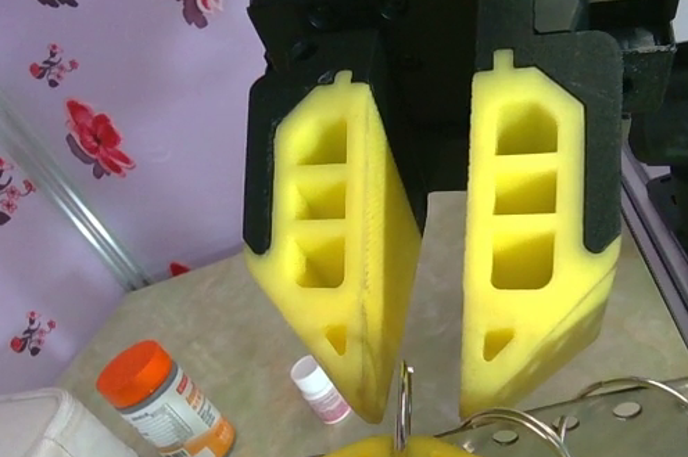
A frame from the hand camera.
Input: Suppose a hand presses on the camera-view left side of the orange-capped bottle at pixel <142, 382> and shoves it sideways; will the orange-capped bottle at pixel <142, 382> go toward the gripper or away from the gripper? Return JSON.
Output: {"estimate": "toward the gripper"}
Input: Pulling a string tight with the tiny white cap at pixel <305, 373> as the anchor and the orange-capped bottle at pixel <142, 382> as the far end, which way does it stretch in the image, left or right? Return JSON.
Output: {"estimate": "left"}
